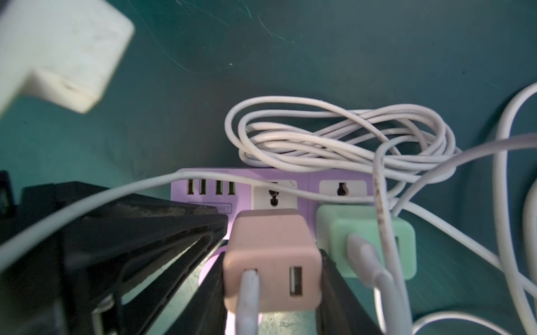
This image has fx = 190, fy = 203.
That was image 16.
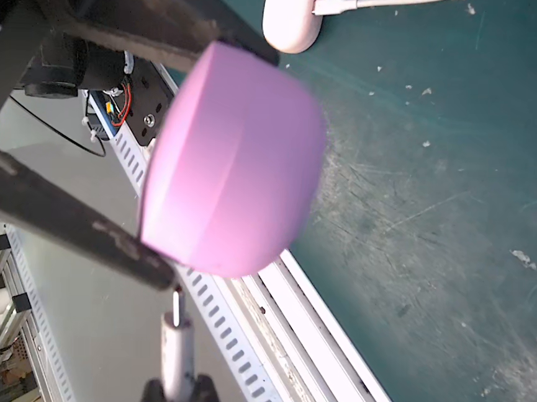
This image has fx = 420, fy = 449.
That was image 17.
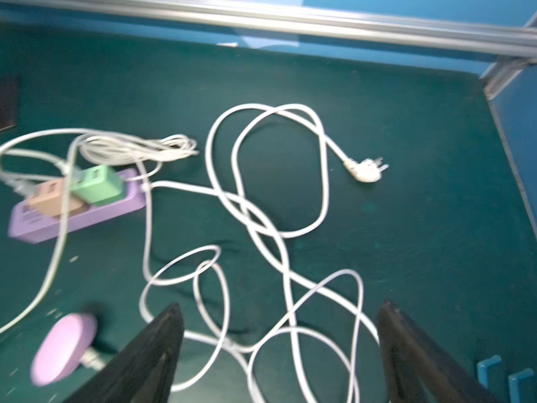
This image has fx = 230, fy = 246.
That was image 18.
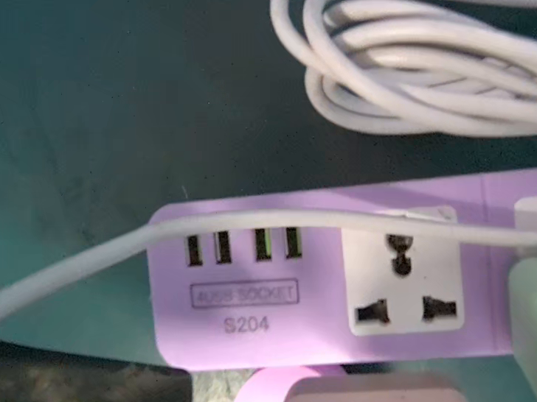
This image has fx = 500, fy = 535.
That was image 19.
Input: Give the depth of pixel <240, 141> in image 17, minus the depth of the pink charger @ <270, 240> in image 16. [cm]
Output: -2 cm.
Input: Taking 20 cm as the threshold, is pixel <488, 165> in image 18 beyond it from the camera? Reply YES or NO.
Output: YES.
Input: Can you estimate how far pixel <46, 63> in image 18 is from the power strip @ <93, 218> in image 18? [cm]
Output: 41 cm.
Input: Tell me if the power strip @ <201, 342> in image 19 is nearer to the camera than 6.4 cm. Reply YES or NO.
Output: NO.
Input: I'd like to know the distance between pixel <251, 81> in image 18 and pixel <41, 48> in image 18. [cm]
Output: 49 cm.
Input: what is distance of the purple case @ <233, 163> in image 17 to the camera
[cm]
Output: 7 cm.
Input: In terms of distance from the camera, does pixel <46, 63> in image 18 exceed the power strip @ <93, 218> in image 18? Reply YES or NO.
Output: YES.
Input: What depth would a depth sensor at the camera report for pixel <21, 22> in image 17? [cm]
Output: 10 cm.
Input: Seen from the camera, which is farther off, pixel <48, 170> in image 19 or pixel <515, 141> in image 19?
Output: Pixel <48, 170> in image 19.
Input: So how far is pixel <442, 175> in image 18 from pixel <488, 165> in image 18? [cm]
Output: 9 cm.
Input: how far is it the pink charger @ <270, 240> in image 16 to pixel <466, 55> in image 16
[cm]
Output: 23 cm.
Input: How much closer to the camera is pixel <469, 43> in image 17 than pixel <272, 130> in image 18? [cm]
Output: 13 cm.
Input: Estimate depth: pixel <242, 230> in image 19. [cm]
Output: 15 cm.
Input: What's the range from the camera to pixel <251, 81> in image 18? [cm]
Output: 46 cm.
